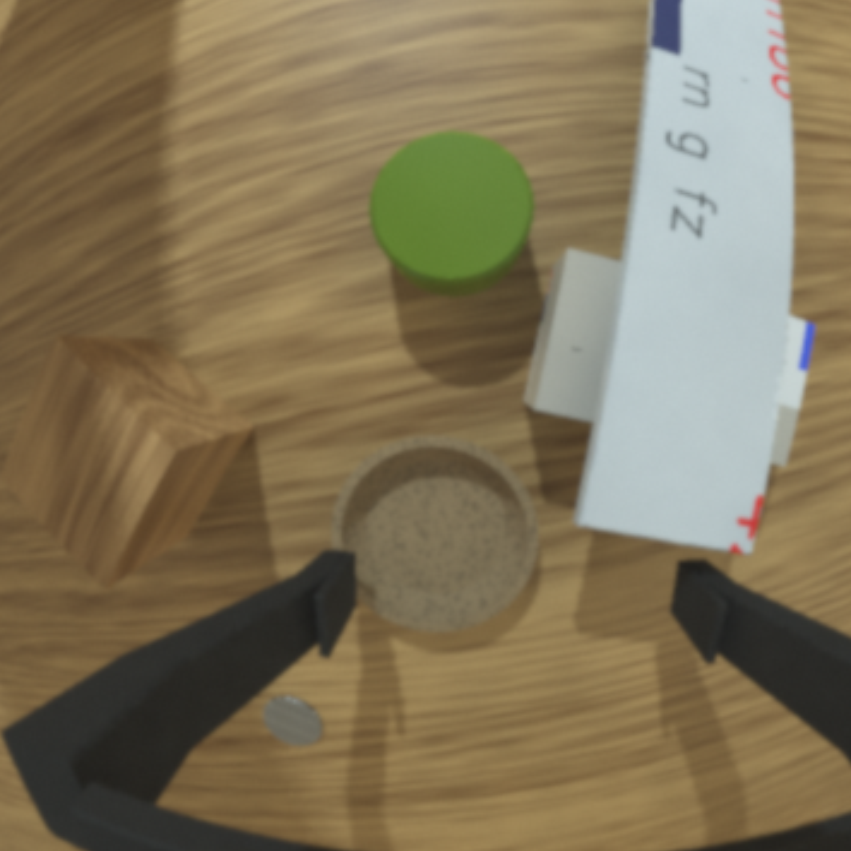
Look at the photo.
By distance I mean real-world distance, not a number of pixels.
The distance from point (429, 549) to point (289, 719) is 86 millimetres.
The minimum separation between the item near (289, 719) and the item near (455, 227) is 142 millimetres.
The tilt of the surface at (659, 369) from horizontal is 8 degrees.
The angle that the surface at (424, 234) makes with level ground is 0 degrees.
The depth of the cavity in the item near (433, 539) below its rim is 9 millimetres.
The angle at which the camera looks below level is 82 degrees.
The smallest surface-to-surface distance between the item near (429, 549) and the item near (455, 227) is 38 millimetres.
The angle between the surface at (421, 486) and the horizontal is 0 degrees.
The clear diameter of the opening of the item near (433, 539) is 52 millimetres.
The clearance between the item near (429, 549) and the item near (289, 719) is 54 millimetres.
